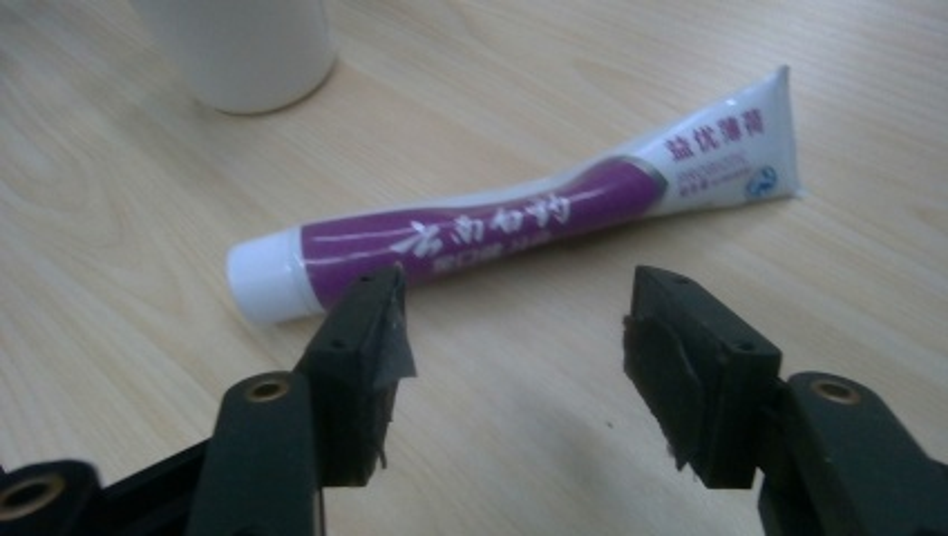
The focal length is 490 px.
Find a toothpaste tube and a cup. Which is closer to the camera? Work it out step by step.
Toothpaste tube: pixel (716, 161), depth ≈ 15.6 cm
Cup: pixel (249, 50), depth ≈ 19.3 cm
Compare the depths: 15.6 < 19.3
Closer to the camera: toothpaste tube
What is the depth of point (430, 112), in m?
0.214
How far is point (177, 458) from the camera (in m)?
0.064
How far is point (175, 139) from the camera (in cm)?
21.5
